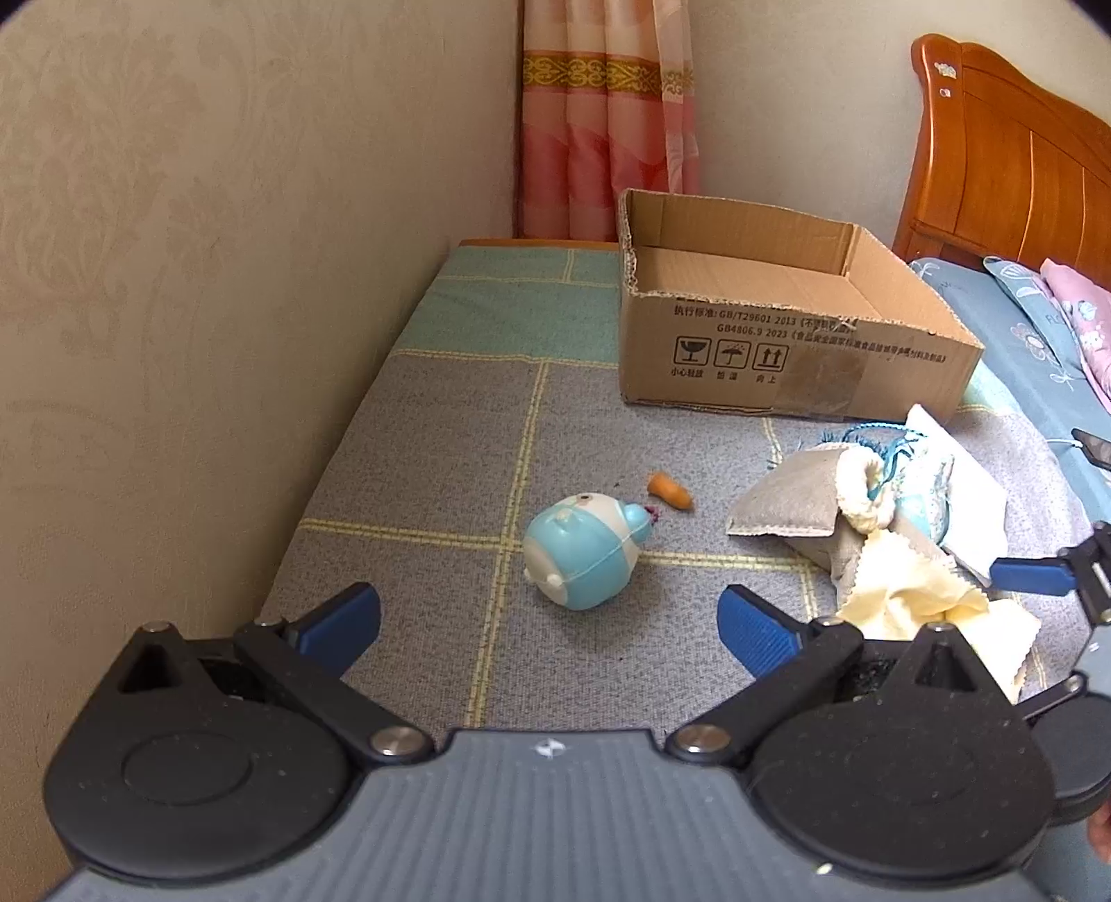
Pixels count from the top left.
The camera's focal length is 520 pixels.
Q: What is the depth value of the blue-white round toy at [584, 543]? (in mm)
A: 190
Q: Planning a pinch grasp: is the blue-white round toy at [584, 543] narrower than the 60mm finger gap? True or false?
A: true
